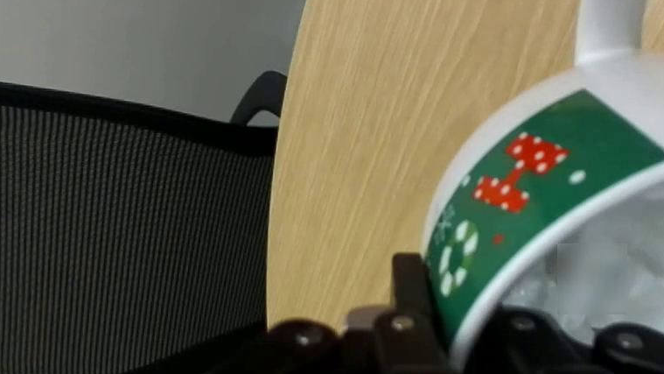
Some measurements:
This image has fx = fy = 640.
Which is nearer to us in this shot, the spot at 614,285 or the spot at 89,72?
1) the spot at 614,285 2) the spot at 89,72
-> 1)
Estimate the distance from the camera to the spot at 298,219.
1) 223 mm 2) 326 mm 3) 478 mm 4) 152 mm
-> 3)
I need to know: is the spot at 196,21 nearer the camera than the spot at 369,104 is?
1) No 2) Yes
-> 1)
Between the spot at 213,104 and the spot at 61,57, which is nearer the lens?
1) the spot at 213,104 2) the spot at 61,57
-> 2)
